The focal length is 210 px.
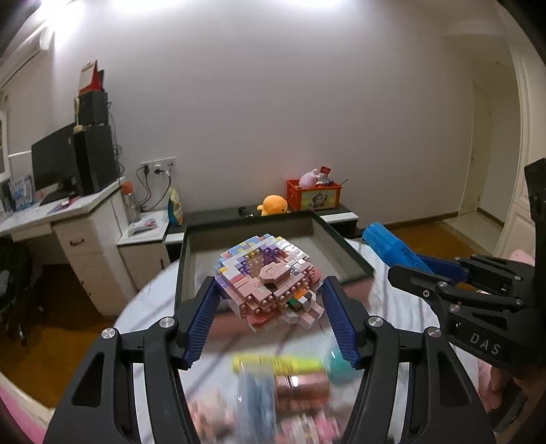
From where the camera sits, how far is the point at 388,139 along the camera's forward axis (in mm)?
1546

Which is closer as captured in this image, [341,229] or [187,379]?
[187,379]

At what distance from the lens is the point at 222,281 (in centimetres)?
10.2

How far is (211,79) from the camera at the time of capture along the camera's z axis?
1.057m

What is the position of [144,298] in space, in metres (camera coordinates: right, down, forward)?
(-0.215, 0.128, 0.293)

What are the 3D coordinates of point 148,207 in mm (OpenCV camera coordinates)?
(-850, -104, 1274)

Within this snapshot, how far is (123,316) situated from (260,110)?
4.301ft

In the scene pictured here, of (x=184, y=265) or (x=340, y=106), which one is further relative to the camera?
(x=340, y=106)

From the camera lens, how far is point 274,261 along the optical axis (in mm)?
118

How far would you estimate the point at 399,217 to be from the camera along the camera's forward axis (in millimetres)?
1939

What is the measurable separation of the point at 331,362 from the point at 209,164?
1.305 meters

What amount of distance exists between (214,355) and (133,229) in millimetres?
1138

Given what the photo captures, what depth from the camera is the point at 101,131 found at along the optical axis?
2.740 ft

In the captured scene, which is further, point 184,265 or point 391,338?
point 184,265

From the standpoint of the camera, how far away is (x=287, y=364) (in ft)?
0.657

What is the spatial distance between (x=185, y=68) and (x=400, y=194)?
2.086m

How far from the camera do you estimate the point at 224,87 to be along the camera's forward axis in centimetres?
110.3

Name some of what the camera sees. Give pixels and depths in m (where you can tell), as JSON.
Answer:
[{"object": "highlighter", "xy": [388, 243], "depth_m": 0.148}, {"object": "monitor", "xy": [57, 167]}, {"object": "dark-rimmed pink box", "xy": [349, 252], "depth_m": 0.344}, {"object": "pastel brick-built toy", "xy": [271, 277], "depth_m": 0.100}]
